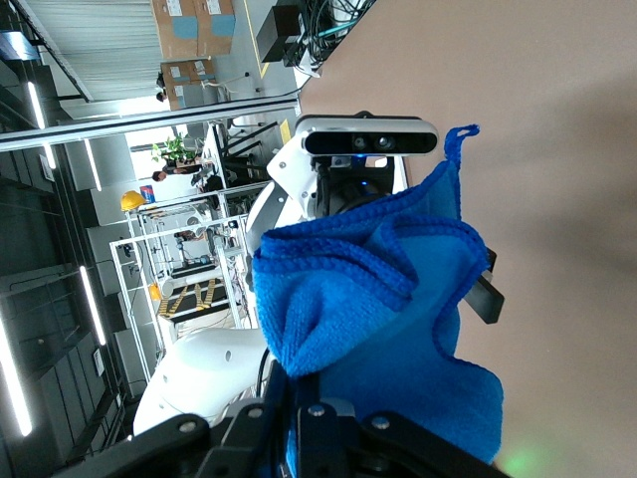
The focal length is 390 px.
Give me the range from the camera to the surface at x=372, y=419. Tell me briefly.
About 0.11 meters.
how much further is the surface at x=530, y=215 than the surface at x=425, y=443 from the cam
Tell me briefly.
0.46 meters farther.
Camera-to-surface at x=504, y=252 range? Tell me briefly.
0.62 meters or so.
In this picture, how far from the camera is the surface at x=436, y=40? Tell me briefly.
About 0.66 meters.
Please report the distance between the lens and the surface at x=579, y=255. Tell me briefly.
Approximately 0.50 meters.
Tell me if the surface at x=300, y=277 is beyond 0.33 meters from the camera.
No
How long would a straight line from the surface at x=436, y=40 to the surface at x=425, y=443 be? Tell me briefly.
Approximately 0.71 meters.
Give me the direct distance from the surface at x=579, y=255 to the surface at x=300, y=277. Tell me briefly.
Looks like 0.50 meters.
